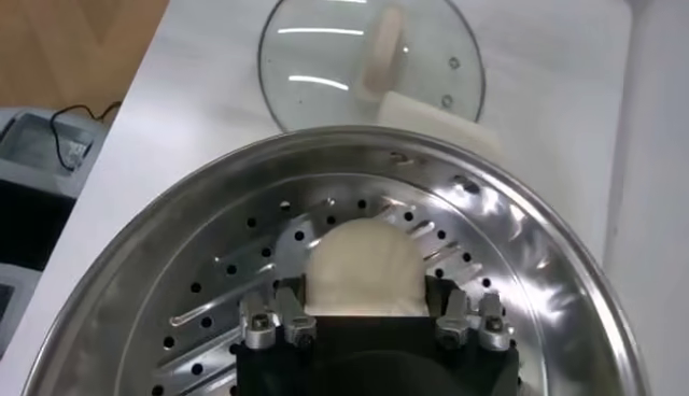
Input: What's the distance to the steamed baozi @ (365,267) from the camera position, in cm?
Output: ~21.7 cm.
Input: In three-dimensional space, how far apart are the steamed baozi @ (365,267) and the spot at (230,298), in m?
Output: ~0.101 m.
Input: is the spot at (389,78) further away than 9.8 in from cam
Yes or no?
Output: Yes.
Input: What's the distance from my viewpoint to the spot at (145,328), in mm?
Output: ~235 mm.
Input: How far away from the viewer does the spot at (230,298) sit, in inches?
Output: ~9.7 in.
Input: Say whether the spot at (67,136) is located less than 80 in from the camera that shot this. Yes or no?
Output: Yes.
